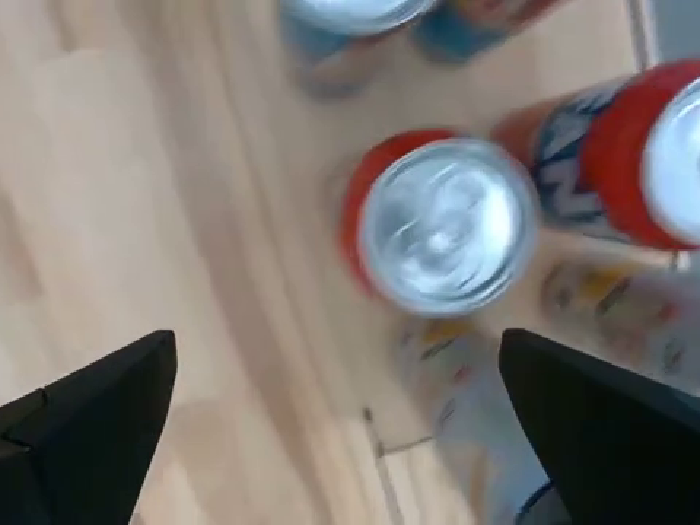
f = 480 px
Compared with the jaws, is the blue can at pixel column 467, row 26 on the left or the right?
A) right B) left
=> A
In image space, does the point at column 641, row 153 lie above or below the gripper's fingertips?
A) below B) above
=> B
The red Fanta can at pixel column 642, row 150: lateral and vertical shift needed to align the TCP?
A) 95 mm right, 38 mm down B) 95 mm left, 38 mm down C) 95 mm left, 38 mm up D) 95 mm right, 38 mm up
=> D
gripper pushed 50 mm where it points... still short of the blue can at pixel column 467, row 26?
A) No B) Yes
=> B
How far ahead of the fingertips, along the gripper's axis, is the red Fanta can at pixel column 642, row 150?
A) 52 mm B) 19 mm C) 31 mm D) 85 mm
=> A
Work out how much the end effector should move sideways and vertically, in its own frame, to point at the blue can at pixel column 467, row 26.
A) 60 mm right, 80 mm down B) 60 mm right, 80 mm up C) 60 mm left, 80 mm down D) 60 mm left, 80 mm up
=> B
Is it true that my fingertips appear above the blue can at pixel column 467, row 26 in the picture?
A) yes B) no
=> B
